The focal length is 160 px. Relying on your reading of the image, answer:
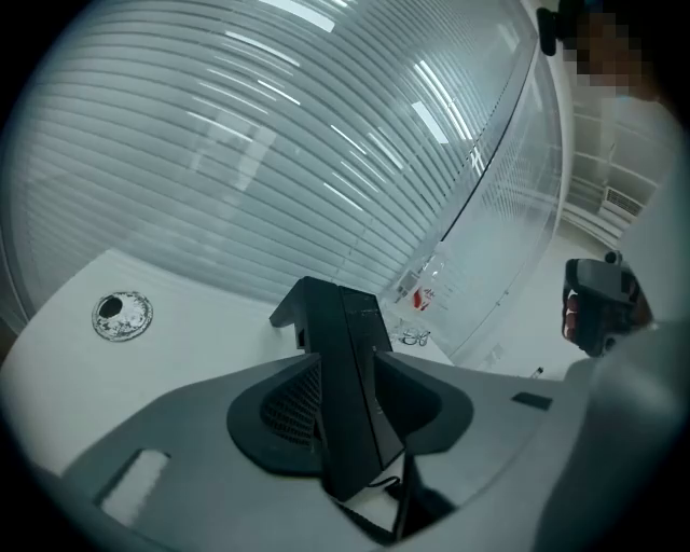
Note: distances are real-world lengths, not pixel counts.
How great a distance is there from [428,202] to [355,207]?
6.62 inches

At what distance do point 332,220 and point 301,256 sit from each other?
0.251ft

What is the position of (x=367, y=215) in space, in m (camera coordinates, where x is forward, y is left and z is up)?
(0.266, -0.036, 0.103)

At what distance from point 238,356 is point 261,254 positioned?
149 millimetres

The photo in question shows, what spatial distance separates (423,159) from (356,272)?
252 millimetres

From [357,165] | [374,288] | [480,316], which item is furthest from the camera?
[480,316]

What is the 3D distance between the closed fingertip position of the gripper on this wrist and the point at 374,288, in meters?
0.263

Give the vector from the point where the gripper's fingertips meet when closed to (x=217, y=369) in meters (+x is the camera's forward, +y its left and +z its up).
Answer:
(0.043, 0.166, -0.062)

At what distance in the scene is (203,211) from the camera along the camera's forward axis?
0.547 feet

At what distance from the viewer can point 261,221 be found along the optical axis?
0.682 ft

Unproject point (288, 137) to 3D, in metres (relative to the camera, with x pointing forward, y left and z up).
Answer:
(0.163, 0.072, 0.175)

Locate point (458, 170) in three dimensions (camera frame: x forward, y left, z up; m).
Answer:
(0.284, -0.253, 0.235)

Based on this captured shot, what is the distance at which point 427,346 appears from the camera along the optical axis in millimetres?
454

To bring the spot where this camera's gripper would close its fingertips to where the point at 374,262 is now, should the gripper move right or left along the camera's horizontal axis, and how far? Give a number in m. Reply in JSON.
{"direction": "right", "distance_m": 0.051}

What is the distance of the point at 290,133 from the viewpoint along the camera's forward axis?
0.161 m

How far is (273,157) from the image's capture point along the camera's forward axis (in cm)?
17.0

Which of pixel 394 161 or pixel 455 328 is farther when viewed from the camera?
pixel 455 328

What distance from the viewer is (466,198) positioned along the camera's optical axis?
0.311 metres

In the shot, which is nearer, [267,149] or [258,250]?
[267,149]

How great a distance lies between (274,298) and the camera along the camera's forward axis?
0.920 ft

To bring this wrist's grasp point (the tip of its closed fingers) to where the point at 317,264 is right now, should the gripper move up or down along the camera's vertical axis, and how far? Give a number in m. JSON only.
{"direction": "up", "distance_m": 0.072}

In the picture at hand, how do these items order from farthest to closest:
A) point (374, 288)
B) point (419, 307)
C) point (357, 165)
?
point (374, 288) > point (419, 307) > point (357, 165)

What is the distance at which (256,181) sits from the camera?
17.8cm

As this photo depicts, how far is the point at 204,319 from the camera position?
0.182 meters

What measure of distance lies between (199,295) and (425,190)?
0.438 meters

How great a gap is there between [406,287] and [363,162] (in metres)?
0.209

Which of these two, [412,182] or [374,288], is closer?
[412,182]
